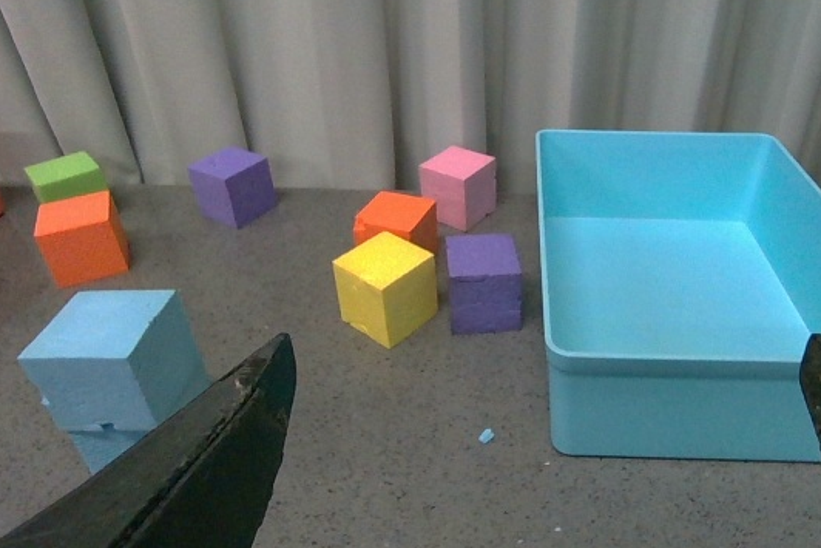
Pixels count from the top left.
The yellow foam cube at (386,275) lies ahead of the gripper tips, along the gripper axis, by 31.2 centimeters.
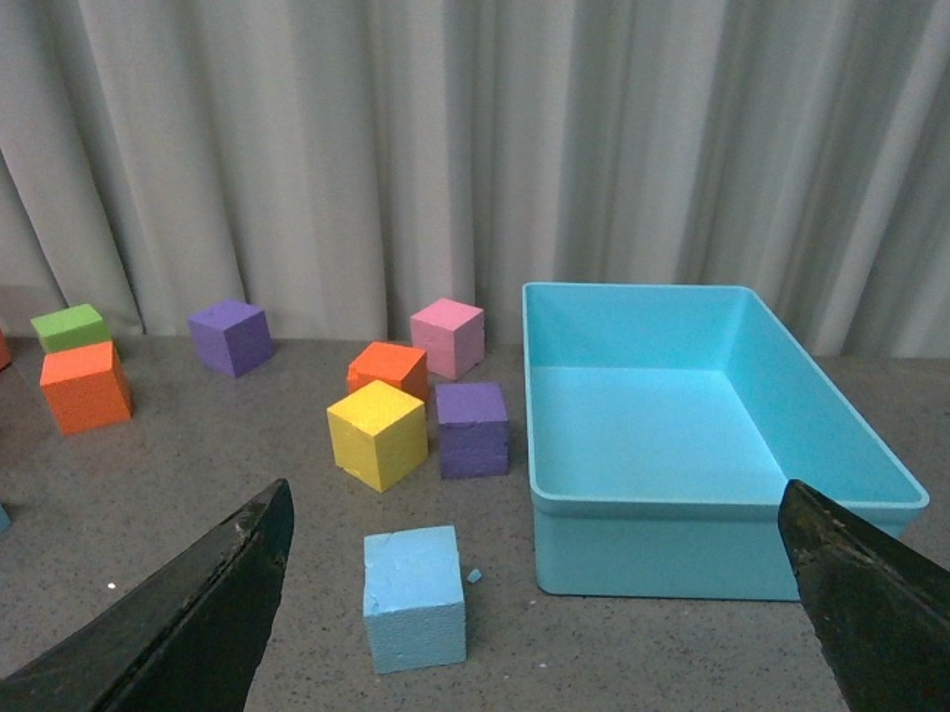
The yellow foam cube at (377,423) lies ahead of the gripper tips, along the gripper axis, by 31.3 centimeters.
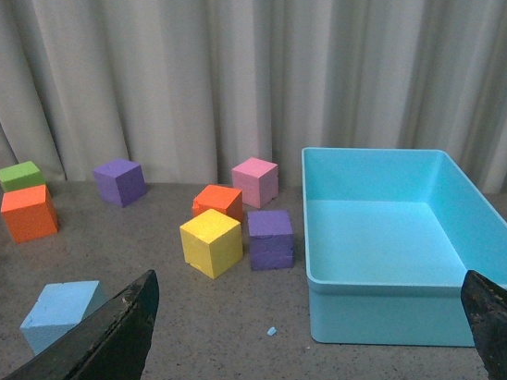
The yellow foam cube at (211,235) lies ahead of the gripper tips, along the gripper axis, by 31.1 centimeters.
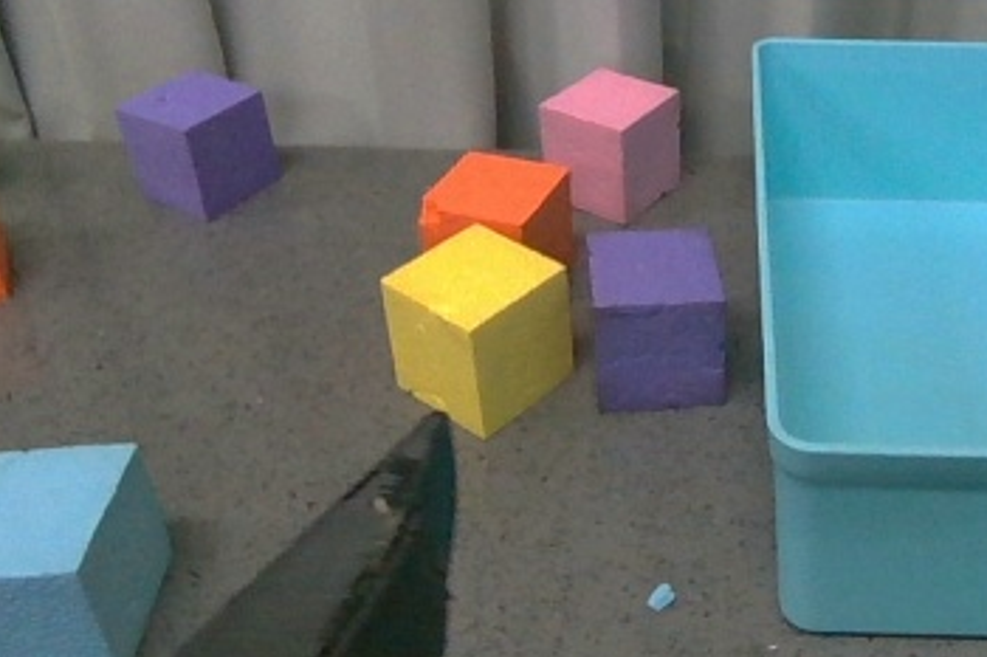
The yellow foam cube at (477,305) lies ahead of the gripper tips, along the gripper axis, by 31.1 centimeters.
